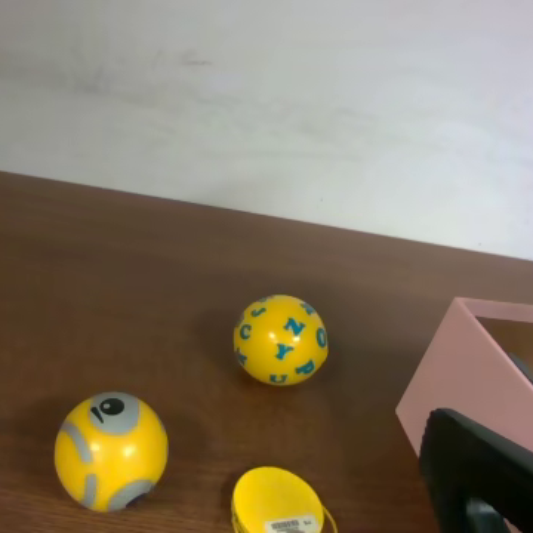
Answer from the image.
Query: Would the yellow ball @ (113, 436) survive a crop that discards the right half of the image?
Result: yes
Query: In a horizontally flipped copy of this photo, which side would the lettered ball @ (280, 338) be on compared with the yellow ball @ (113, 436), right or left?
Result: left
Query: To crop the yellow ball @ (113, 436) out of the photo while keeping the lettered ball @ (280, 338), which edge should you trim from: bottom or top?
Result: bottom
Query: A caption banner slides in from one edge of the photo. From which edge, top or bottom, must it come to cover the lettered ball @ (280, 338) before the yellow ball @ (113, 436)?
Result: top
